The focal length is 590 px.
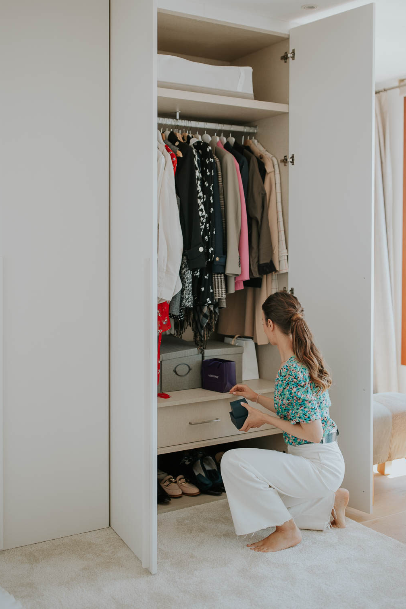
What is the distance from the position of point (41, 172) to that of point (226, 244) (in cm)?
105

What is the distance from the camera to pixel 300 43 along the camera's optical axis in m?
3.16

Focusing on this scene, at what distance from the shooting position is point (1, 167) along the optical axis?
2468mm

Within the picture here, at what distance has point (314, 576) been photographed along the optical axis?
239cm

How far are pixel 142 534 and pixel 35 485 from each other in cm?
54

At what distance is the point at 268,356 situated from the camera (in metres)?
3.51

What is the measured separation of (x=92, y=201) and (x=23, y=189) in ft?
1.02

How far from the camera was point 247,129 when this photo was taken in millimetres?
3440

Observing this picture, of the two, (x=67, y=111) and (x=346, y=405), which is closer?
(x=67, y=111)

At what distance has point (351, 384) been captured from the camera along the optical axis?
3.02m

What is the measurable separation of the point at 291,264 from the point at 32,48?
1682 mm

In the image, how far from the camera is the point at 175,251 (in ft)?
9.26

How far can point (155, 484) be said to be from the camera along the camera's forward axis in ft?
7.85

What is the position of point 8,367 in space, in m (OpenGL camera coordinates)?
(-0.84, -0.27, -2.54)

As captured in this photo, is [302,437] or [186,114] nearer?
[302,437]

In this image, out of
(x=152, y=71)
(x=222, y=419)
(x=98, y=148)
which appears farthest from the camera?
(x=222, y=419)

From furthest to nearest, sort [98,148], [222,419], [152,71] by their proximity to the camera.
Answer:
[222,419], [98,148], [152,71]

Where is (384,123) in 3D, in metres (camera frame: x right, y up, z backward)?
(1.37, 1.37, -4.43)

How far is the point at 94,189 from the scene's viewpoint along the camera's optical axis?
105 inches

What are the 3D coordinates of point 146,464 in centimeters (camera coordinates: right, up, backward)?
(-23, -65, -241)

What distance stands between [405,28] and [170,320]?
2162mm

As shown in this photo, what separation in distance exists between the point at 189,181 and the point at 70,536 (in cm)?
178

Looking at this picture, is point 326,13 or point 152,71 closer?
point 152,71
